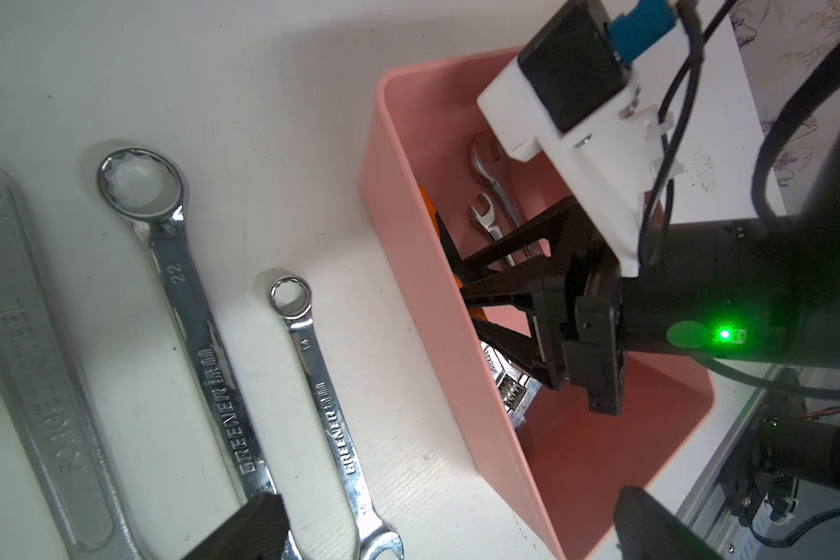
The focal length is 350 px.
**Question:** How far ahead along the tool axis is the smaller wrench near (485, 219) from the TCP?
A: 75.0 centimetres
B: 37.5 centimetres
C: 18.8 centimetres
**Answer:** C

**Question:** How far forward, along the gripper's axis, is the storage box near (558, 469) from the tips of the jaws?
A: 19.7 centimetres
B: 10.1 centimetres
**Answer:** B

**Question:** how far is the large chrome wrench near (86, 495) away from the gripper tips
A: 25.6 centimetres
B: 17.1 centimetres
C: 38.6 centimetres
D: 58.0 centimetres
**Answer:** B

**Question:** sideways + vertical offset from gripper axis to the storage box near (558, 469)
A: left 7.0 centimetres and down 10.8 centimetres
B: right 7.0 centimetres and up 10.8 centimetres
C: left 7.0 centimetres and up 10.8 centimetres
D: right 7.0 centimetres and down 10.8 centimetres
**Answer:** D

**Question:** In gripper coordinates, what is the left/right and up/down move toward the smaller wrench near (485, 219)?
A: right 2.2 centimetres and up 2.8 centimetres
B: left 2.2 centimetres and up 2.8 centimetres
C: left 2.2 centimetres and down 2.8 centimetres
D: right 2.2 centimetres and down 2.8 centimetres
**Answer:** A

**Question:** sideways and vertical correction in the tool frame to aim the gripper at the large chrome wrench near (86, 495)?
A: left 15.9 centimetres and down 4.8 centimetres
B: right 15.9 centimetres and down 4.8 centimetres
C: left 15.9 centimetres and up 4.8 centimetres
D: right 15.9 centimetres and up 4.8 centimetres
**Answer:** A

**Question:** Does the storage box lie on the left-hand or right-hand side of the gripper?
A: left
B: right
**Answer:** B

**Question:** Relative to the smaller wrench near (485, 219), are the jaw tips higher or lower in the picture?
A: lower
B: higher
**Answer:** A

